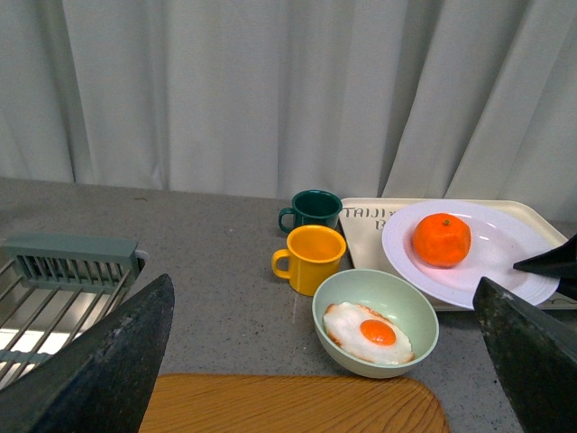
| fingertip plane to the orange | 0.335 meters. |
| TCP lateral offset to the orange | Right 0.201 meters. |
